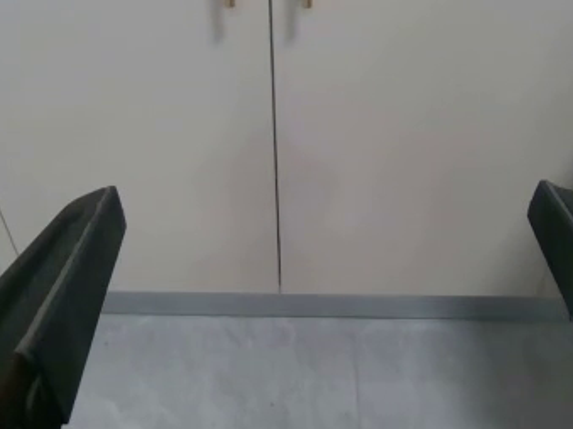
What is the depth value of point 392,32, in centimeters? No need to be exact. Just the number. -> 63
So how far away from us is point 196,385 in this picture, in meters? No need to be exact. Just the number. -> 0.91
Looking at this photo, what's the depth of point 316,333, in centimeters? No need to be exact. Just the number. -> 100
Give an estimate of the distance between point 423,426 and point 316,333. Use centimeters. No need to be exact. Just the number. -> 25
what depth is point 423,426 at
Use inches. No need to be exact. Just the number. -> 33
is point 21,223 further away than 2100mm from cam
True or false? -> false
